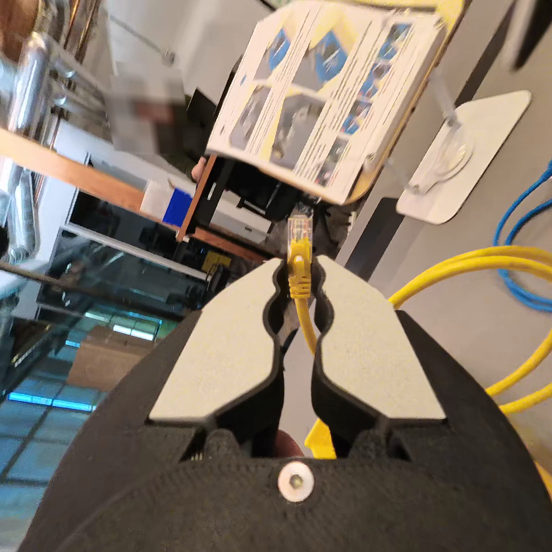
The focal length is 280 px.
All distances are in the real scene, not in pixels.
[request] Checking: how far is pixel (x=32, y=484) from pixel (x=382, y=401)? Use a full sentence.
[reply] Taking depth into account, pixel (x=32, y=484) and pixel (x=382, y=401) are 6.289 m apart.
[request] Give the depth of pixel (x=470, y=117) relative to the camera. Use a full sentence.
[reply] Looking through the camera, pixel (x=470, y=117) is about 0.496 m away.
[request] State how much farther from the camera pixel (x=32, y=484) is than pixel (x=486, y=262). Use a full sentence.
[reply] With pixel (x=486, y=262) set to zero depth, pixel (x=32, y=484) sits at 4.209 m.
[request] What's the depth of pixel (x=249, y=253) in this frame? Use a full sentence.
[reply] Along the camera's viewing axis, pixel (x=249, y=253) is 2.925 m out.
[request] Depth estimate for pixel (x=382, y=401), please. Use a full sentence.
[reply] The camera's distance to pixel (x=382, y=401) comes out to 0.063 m.
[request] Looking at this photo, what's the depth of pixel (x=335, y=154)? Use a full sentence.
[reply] Along the camera's viewing axis, pixel (x=335, y=154) is 0.461 m out.
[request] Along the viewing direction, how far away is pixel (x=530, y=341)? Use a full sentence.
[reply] Pixel (x=530, y=341) is at a depth of 0.293 m.
